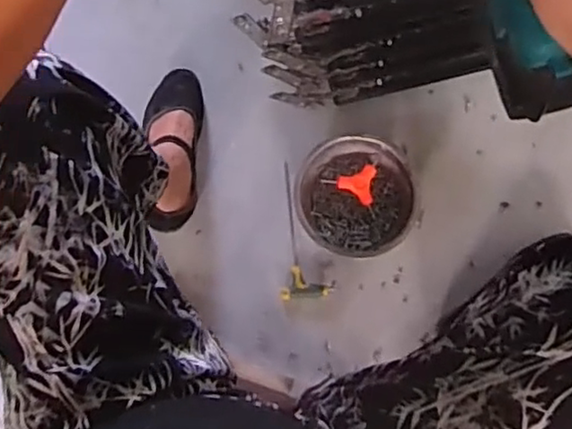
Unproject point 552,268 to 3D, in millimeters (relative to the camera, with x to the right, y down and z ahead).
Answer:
(220, 44, 546)

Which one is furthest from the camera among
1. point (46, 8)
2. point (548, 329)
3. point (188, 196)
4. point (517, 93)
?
point (188, 196)

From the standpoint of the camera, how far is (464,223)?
99.9 cm

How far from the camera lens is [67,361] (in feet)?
1.754

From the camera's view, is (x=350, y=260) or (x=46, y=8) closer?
(x=46, y=8)

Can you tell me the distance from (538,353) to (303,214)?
0.504 m

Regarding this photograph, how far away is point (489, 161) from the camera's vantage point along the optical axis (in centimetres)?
100.3

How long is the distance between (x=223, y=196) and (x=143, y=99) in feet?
0.654

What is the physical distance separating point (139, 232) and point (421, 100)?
585mm

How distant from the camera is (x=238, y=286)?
0.990 meters

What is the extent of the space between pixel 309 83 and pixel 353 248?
0.848ft

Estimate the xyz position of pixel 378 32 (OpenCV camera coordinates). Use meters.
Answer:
(0.113, -0.225, 0.793)

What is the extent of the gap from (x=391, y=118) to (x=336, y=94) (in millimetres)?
131

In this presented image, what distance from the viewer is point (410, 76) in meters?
0.960

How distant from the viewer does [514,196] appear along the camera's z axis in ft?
3.282

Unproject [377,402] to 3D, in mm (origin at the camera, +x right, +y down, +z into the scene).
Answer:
(80, 167, 586)

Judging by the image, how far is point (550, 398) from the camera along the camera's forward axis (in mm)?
490

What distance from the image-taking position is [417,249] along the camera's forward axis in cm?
99.6

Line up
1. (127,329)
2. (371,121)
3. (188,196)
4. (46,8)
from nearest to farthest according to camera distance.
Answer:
(46,8)
(127,329)
(188,196)
(371,121)

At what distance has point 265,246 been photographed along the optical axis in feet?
3.275

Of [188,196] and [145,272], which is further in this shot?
[188,196]

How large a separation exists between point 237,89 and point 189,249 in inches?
10.40
